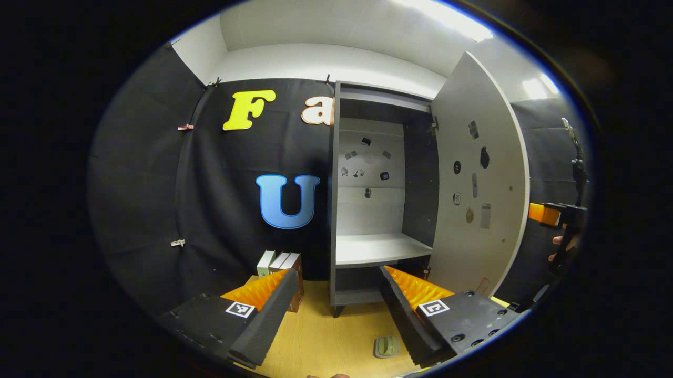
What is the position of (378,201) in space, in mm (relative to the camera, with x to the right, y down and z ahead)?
(207, 54, 772)

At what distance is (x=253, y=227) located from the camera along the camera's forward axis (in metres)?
0.798

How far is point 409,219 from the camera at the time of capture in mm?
722

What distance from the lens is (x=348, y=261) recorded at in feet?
1.496

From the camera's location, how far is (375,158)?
77.8 cm

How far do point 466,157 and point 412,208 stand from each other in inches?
15.43

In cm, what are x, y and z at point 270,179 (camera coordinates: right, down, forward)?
(-33.2, -6.7, 82.1)

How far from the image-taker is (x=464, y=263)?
0.327 metres

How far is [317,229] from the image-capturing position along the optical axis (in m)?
0.867

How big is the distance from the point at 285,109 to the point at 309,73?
39.8 centimetres

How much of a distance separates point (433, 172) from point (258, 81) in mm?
1164

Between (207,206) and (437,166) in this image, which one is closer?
(437,166)

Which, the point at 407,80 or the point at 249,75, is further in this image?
the point at 407,80

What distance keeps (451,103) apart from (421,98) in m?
0.156

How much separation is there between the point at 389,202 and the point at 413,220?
0.509 ft

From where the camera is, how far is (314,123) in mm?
882

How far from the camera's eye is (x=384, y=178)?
78.2cm

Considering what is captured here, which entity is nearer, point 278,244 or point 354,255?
point 354,255

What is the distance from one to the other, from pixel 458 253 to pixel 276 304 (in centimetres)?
50.3

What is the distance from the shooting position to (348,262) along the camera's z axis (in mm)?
455

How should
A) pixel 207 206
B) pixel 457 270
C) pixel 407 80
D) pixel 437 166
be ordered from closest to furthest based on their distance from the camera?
1. pixel 457 270
2. pixel 437 166
3. pixel 207 206
4. pixel 407 80

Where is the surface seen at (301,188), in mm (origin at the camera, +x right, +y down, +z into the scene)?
(-175, -18, 854)

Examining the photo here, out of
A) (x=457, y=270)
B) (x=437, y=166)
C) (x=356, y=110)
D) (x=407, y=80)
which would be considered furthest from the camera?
(x=407, y=80)
